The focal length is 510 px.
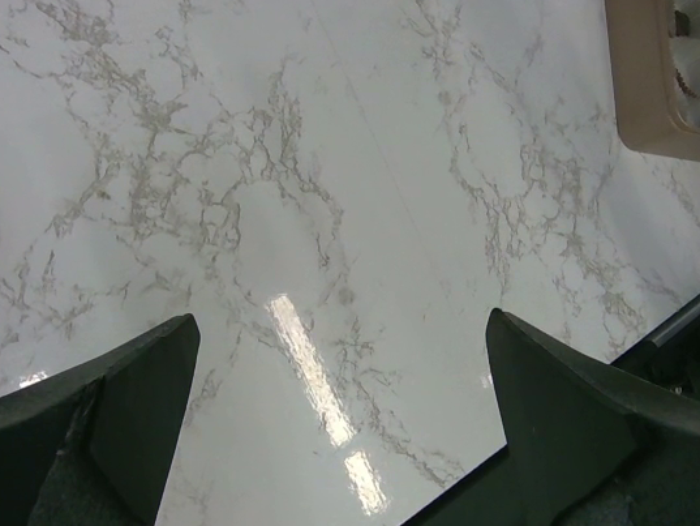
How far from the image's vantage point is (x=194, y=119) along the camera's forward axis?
0.35 metres

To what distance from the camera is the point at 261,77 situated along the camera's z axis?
373mm

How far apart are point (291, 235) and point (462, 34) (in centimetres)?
24.7

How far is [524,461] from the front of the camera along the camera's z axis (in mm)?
118

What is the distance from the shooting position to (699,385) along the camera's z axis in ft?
1.64

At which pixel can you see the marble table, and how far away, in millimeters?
(312, 142), 382 millimeters

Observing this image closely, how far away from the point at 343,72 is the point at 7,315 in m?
0.29

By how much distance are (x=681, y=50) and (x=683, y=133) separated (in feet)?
0.43

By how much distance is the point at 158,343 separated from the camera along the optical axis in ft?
0.39

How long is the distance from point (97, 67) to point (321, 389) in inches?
10.36

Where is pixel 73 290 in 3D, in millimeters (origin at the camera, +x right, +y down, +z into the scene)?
(-168, 17, 308)

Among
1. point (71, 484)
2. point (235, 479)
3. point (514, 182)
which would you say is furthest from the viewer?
point (514, 182)

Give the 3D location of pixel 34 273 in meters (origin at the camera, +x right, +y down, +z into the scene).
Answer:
(-0.188, 0.006, 0.301)

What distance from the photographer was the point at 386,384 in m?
0.38

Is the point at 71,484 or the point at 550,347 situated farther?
the point at 550,347

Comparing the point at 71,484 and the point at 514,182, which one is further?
the point at 514,182

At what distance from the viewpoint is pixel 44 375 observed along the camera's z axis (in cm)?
29.6

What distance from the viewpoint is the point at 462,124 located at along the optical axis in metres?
0.44
